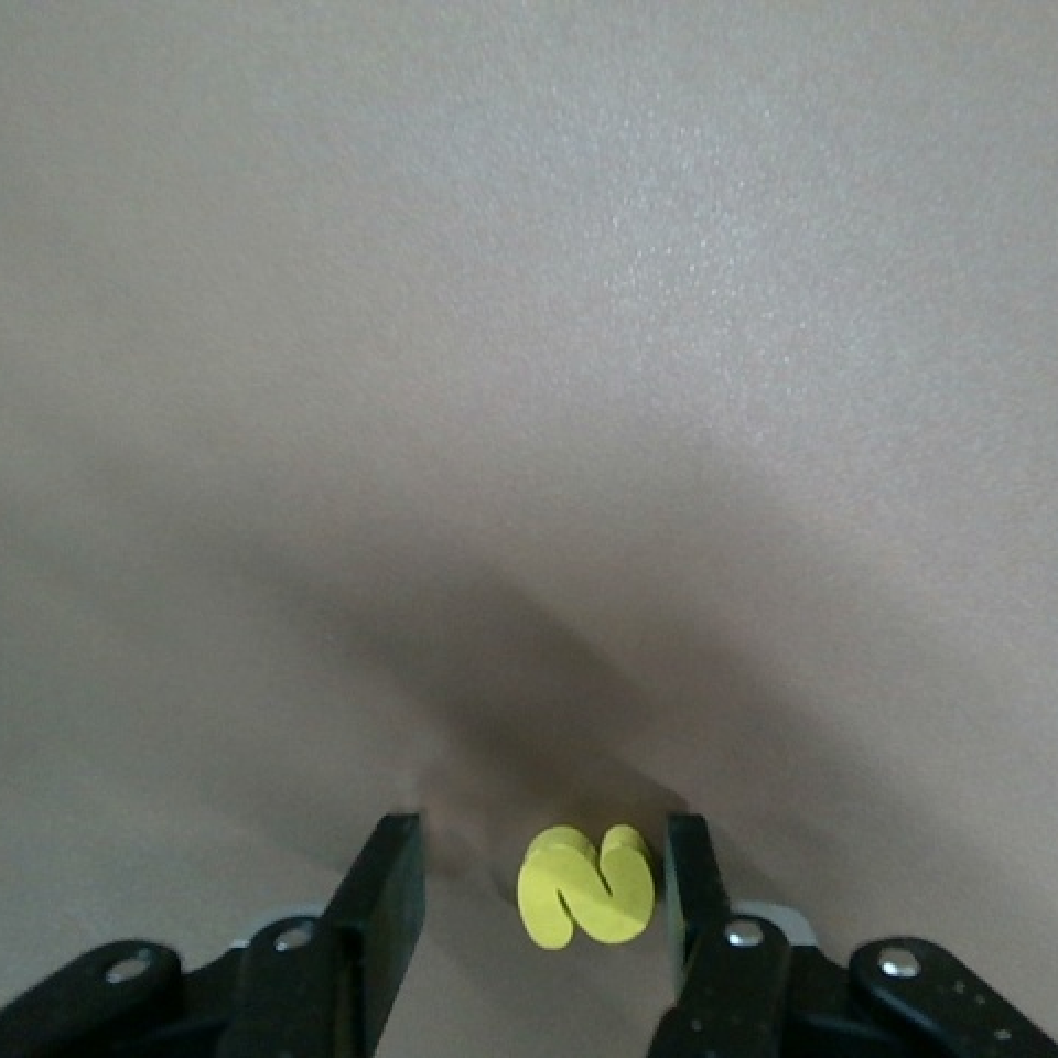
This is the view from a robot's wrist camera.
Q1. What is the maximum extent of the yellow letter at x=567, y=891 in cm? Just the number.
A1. 2.4

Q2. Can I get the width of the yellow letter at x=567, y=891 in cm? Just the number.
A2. 1.7

